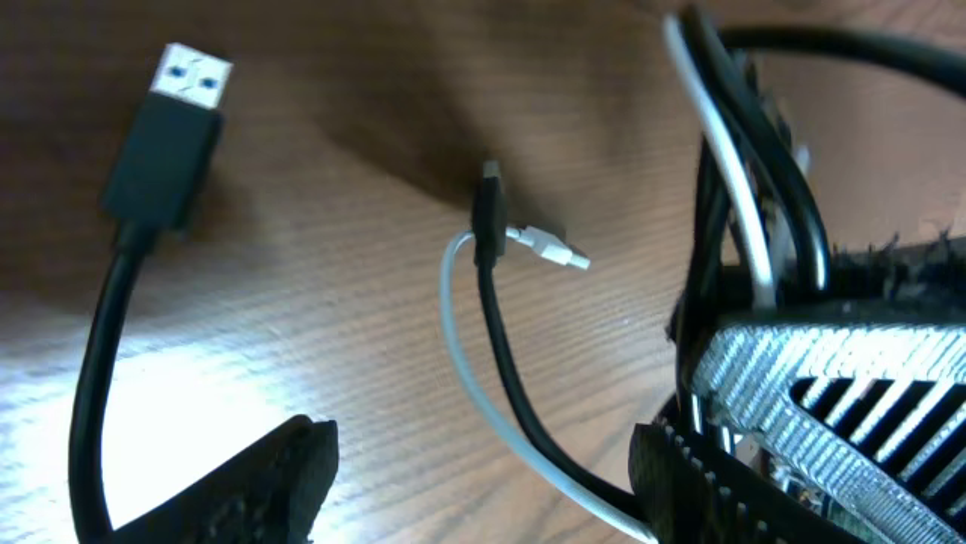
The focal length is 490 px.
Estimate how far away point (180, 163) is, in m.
0.10
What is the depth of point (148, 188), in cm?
9.9
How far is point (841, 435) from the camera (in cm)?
8.0
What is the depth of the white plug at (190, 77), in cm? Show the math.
True span ≈ 1.2 cm
Opposite edges: (182, 101), (200, 52)
Apparent span = sqrt((200 - 182)^2 + (101 - 52)^2) = 52 px
Depth = focal length * true span / apparent span = 490 * 1.2 / 52 = 11.3 cm
